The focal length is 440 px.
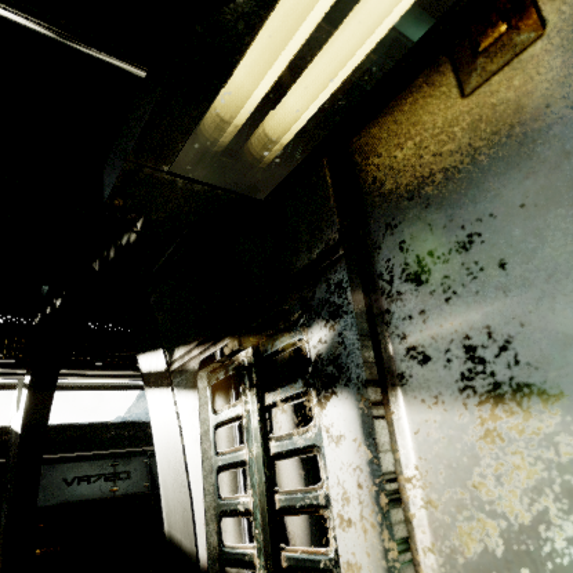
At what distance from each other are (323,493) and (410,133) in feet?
2.43

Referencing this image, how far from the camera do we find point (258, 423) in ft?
3.72

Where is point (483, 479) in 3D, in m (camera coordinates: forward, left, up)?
(0.61, -0.29, -0.29)

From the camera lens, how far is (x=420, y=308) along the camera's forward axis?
758mm

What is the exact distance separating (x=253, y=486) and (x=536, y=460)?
76 centimetres

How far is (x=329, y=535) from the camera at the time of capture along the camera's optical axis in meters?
0.86

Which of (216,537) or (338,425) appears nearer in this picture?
(338,425)

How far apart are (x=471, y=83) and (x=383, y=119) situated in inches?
7.9

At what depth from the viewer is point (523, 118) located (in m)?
0.66

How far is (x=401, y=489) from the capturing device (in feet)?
2.39

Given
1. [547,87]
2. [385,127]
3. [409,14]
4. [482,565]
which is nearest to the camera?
[482,565]

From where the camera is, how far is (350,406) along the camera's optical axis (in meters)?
0.82

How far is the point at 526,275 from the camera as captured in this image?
0.61 m

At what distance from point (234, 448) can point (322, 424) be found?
0.44 meters

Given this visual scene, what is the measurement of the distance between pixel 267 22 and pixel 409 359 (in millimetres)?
618

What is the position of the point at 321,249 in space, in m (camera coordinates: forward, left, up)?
(0.97, -0.08, 0.08)

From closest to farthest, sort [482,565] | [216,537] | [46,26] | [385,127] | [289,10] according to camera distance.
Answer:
[482,565], [289,10], [385,127], [46,26], [216,537]

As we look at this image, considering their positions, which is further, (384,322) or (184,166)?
(184,166)

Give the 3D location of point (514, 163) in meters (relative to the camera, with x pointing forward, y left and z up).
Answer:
(0.66, -0.34, 0.18)

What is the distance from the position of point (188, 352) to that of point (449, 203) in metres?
1.03

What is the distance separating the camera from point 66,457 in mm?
6715

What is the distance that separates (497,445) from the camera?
602 millimetres
